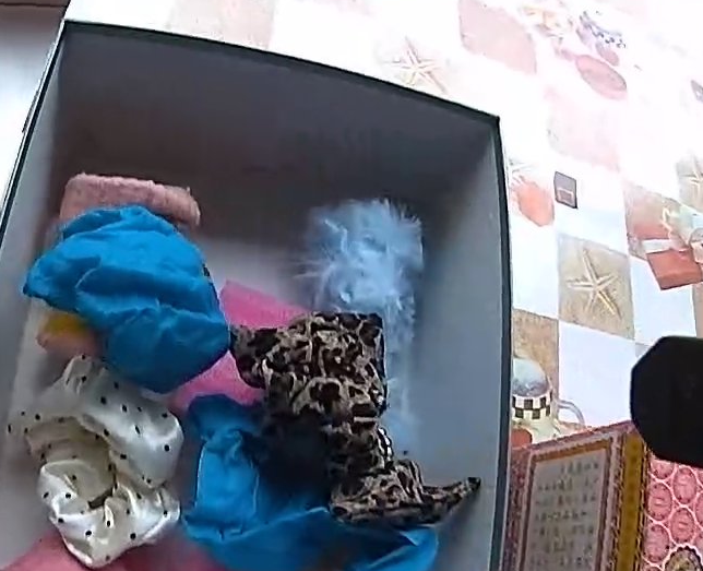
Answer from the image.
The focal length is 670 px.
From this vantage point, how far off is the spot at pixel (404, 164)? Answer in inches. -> roughly 14.1 in
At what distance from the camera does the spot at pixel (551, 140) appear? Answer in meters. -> roughly 0.459 m
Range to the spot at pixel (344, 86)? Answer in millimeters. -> roughly 298 mm
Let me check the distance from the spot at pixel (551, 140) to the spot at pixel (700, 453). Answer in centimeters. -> roughly 40.3 cm
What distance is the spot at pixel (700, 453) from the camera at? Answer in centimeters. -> roughly 8.8 cm
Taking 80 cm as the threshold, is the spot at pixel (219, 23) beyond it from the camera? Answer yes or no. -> no
